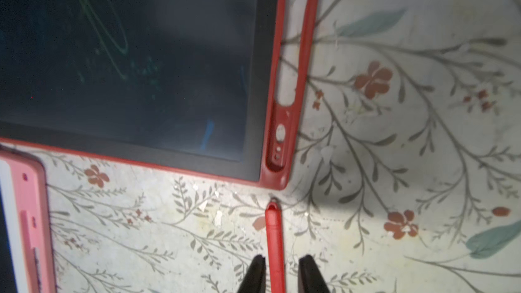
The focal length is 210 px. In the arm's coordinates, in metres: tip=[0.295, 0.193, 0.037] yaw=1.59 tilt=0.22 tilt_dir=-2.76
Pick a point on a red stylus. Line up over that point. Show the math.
Red stylus: at (275, 256)
Where the gripper would land: (290, 227)
Gap right in the picture ~ -0.009 m
Gap up in the picture ~ -0.018 m
Picture right, in the arm's axes = (cos(yaw), sin(yaw)) = (cos(1.59), sin(1.59)) = (-0.019, 1.000)
Picture up, in the arm's axes = (-sin(yaw), cos(yaw)) = (-1.000, -0.019)
Move = gap right * picture right + gap up * picture up = -0.009 * (-0.019, 1.000) + (-0.018) * (-1.000, -0.019) = (0.018, -0.009) m
Goal = tip + move = (0.295, 0.193) + (0.018, -0.009) = (0.313, 0.184) m
Length of the move = sqrt(0.018**2 + (-0.009)**2) = 0.02012 m
Lined up before moving (within 0.02 m)? 0.02012 >= 0.02, so no
